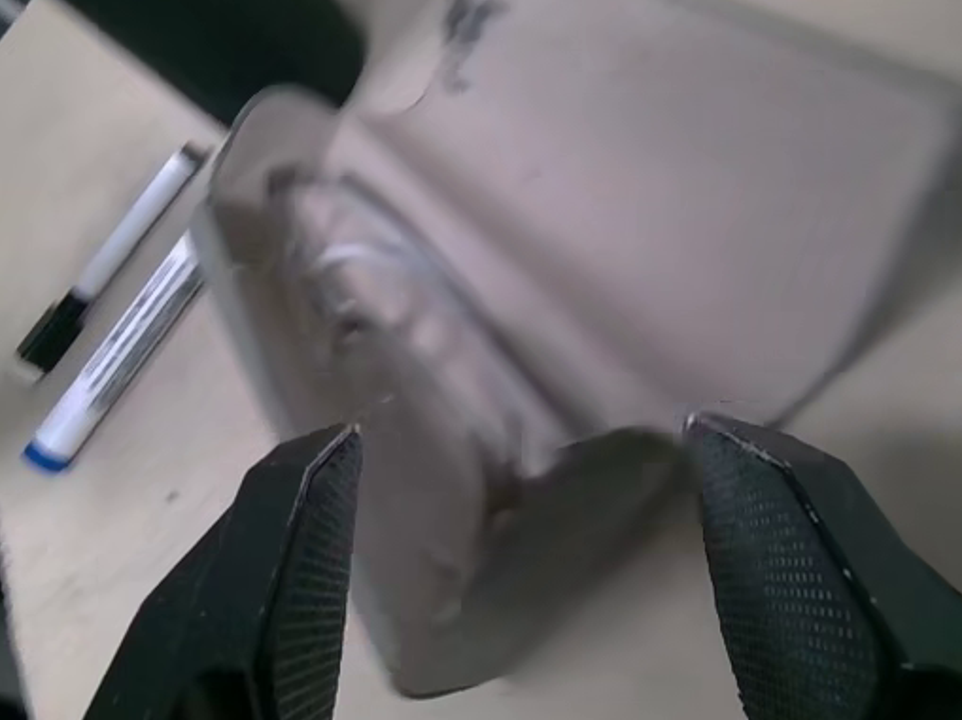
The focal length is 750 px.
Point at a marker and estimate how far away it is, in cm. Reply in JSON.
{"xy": [59, 325], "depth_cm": 28.4}
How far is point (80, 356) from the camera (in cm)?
28.0
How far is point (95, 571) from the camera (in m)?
0.217
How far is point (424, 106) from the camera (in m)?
0.218
